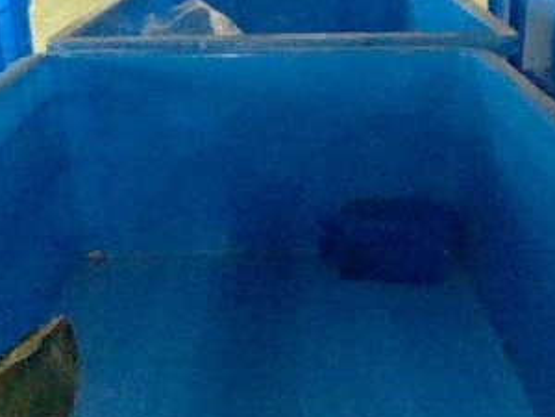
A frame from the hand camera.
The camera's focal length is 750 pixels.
<question>Estimate the camera's range to point (400, 388). (in inches) Roughly is fine.</question>
<answer>17 inches</answer>
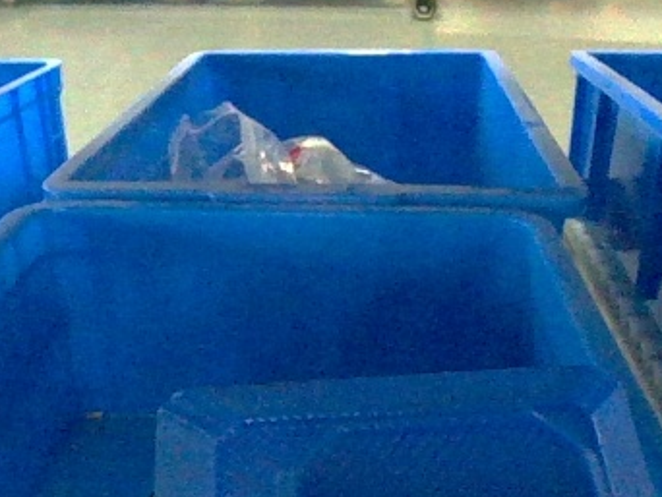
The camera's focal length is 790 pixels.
<question>Estimate the camera's range to point (612, 436). (in inches) Roughly is fine.</question>
<answer>3 inches</answer>
